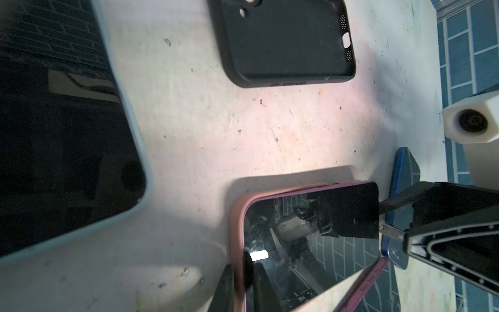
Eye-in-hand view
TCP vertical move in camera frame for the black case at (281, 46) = up
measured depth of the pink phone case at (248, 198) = 9.9 centimeters
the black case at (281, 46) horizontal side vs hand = right
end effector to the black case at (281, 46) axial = 8.7 centimeters
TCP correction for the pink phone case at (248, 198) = right 0.4 centimeters, up 3.0 centimeters
